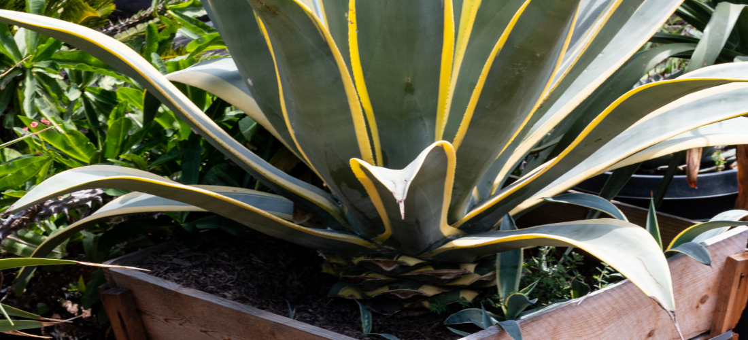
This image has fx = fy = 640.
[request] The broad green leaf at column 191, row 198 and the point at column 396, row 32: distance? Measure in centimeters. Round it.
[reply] 53
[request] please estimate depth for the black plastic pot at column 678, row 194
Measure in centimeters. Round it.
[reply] 211
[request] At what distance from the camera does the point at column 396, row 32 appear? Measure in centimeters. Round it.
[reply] 124
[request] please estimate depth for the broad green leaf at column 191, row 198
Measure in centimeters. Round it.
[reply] 131
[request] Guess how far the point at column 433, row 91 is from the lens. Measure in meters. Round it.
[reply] 1.32
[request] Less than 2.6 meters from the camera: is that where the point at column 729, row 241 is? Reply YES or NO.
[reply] YES.
